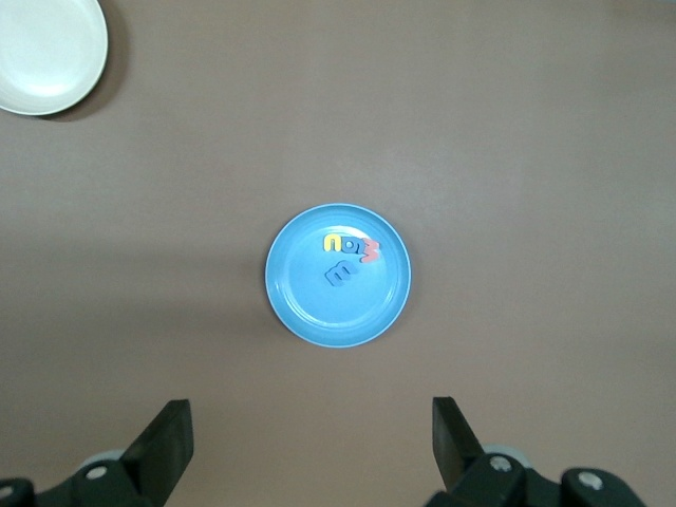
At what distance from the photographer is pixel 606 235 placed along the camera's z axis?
58.1 cm

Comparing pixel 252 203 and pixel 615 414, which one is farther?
pixel 615 414

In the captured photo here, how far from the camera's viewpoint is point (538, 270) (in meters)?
0.583

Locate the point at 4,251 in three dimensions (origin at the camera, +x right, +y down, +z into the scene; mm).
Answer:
(-467, -5, 563)

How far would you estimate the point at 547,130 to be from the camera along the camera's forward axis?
56.7 centimetres

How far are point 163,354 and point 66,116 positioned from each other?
0.352 metres

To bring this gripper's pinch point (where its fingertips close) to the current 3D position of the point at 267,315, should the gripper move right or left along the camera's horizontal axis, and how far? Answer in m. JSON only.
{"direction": "left", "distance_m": 0.092}

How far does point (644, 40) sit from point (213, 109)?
0.600m

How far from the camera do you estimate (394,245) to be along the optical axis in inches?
22.19

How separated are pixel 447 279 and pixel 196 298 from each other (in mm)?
355

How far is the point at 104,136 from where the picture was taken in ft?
1.816

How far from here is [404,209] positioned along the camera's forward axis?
0.572 m

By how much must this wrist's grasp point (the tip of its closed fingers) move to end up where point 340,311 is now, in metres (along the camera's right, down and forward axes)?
(0.011, 0.019, 0.413)

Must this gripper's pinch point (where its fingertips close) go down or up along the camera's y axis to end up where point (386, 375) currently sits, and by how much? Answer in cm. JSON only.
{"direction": "down", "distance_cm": 11.4}

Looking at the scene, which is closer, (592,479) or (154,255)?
(592,479)

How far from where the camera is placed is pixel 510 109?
1.849 feet

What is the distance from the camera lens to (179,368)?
583 mm

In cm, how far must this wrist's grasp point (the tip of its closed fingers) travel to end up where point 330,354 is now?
43.1

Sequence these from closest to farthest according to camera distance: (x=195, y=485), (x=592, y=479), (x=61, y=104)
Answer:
(x=592, y=479), (x=61, y=104), (x=195, y=485)

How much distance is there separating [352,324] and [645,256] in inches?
17.16

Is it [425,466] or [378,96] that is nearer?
[378,96]

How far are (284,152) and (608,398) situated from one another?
0.594 meters

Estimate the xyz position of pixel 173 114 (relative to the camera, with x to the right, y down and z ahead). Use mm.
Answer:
(-227, -192, 554)

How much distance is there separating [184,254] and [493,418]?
19.97 inches

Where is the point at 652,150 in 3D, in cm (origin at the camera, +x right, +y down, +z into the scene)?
(44.1, -14.8, 57.2)

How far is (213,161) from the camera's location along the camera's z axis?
560 millimetres

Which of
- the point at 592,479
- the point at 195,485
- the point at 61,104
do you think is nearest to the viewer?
the point at 592,479
